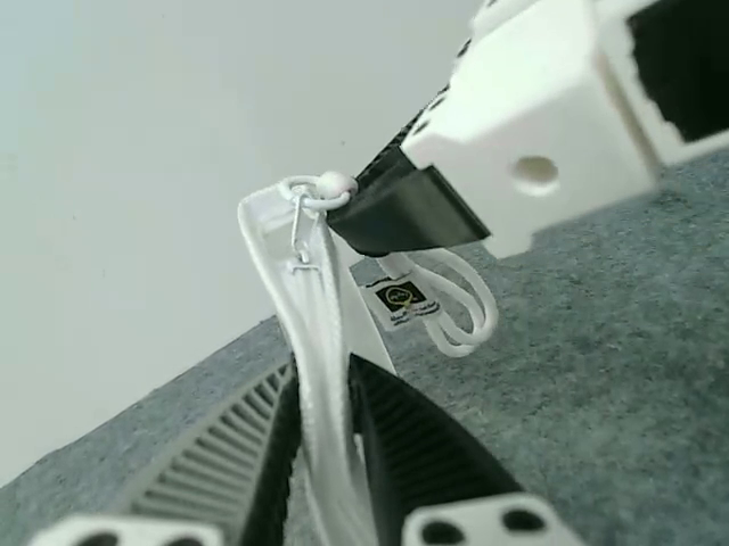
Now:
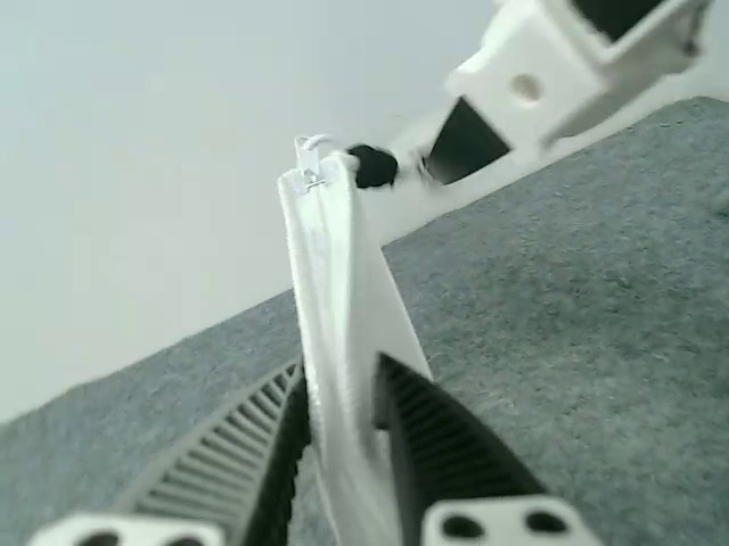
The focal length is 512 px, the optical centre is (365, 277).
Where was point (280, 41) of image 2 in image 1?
[217, 86]
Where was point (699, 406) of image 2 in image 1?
[656, 389]
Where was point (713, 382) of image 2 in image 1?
[665, 364]
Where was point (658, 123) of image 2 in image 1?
hidden
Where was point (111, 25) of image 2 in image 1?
[45, 90]
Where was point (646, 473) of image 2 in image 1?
[612, 462]
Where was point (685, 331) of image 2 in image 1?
[634, 318]
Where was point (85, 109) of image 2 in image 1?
[28, 174]
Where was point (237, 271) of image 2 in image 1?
[201, 315]
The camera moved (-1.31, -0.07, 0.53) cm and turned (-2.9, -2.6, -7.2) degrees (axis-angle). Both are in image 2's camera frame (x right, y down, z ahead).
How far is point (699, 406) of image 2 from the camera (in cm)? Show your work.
In image 1: (656, 389)
Lens distortion: small
With the camera's turn undone = (656, 389) rotated by (2.9, 2.6, 7.2) degrees = (669, 402)
Disparity in x = 669 - 699 = -30 px
Pixels from centre = 669 - 365 = 304 px
Depth = (focal length × move right - pixels from centre × move ahead) / disparity = (512 × (-1.31) - 304 × 0.53) / (-30) = (-670.72 - 161.12) / (-30) = -831.84 / (-30) = 27.7 cm
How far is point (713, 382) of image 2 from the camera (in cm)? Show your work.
In image 1: (665, 364)
Lens distortion: small
With the camera's turn undone = (665, 364) rotated by (2.9, 2.6, 7.2) degrees = (682, 379)
Disparity in x = 682 - 713 = -31 px
Pixels from centre = 682 - 365 = 317 px
Depth = (focal length × move right - pixels from centre × move ahead) / disparity = (512 × (-1.31) - 317 × 0.53) / (-31) = (-670.72 - 168.01) / (-31) = -838.73 / (-31) = 27.1 cm
